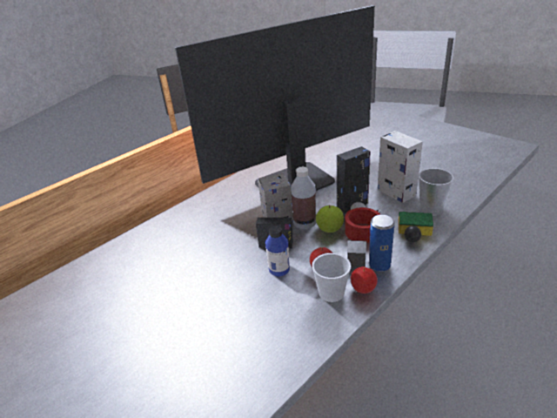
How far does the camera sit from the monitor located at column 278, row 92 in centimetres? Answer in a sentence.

Measured from the camera, the monitor located at column 278, row 92 is 124.1 cm away.

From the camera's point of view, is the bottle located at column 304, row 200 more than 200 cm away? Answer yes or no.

no

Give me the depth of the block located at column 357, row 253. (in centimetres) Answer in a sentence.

The camera is separated from the block located at column 357, row 253 by 105.9 cm.

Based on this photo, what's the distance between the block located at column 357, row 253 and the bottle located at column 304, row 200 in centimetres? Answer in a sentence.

The block located at column 357, row 253 and the bottle located at column 304, row 200 sit about 20.8 cm from each other.

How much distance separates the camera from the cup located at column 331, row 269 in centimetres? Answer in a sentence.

The cup located at column 331, row 269 has a depth from the camera of 101.9 cm.

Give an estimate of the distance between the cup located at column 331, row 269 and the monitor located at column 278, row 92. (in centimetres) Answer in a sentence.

A string stretched from the cup located at column 331, row 269 to the monitor located at column 278, row 92 would measure 52.7 cm.

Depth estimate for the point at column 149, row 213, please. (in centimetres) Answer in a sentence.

The point at column 149, row 213 sits 137.1 cm from the camera.

